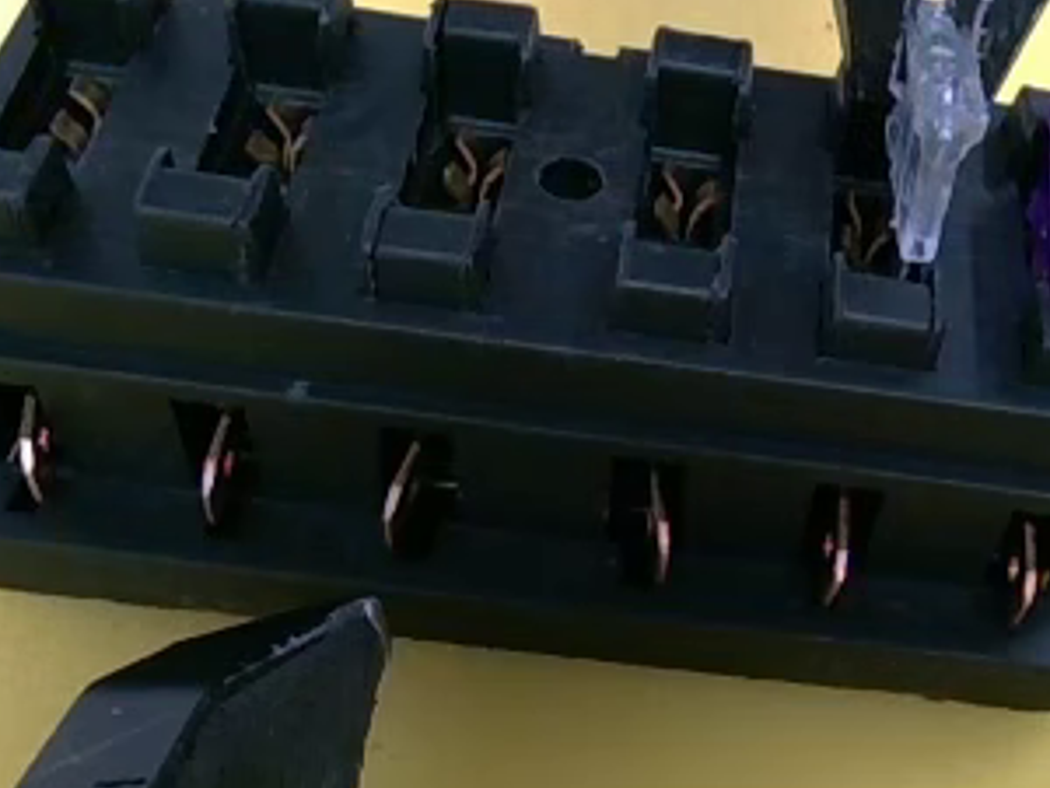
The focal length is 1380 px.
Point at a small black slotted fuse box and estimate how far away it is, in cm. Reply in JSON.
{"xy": [302, 295], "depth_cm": 9.3}
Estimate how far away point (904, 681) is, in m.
0.110
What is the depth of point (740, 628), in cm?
10.6
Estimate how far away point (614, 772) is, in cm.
10.7
